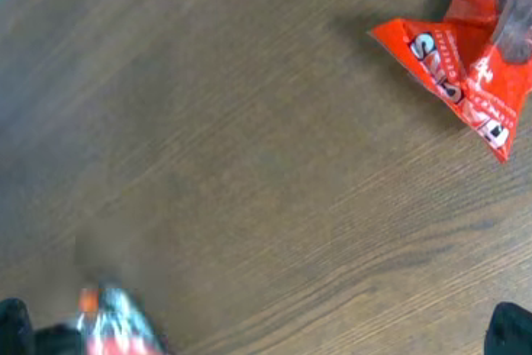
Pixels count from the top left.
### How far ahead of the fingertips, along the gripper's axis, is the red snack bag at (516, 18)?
I'd say 22.5cm.

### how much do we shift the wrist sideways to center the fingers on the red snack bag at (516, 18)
Looks like 15.8cm to the right.

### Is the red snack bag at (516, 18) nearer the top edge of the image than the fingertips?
Yes.

